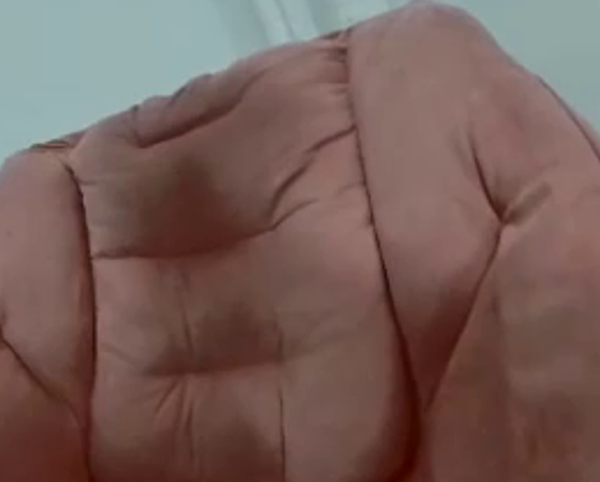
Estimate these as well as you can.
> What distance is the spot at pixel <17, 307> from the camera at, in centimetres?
30.5 centimetres.
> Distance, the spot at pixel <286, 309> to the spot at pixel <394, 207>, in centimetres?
13.6 centimetres.
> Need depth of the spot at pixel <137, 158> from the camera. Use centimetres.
39.8 centimetres.
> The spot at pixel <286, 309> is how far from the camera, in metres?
0.345 metres.
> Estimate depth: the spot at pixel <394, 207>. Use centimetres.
33.1 centimetres.
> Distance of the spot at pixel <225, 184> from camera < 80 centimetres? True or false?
True.
